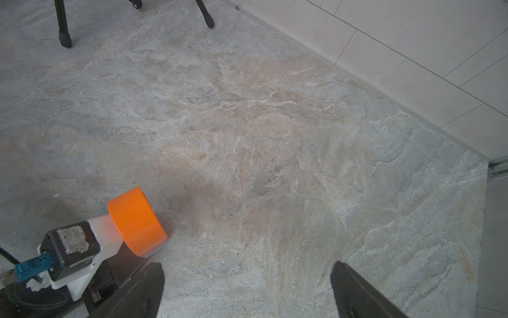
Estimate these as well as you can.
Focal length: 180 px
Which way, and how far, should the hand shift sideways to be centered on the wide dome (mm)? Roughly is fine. left: 119
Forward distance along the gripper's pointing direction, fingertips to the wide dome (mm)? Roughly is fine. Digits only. 87
